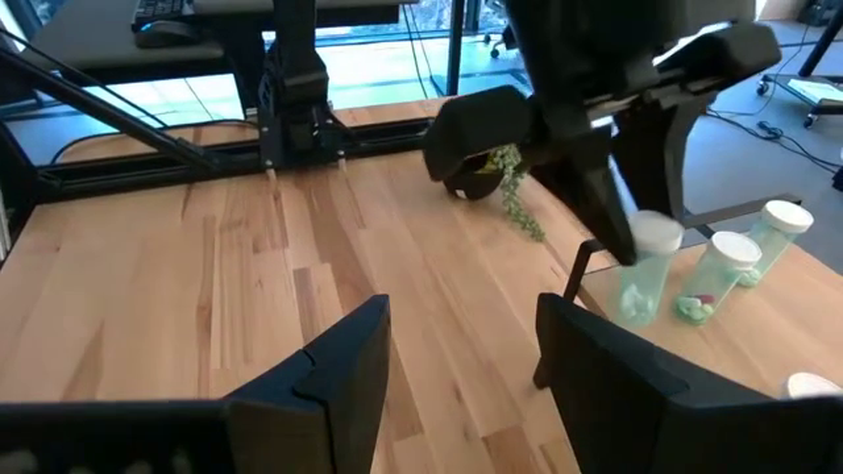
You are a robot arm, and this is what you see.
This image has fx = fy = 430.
distance, fingertips to the white cap at (656, 233) (millimeters) ... 152
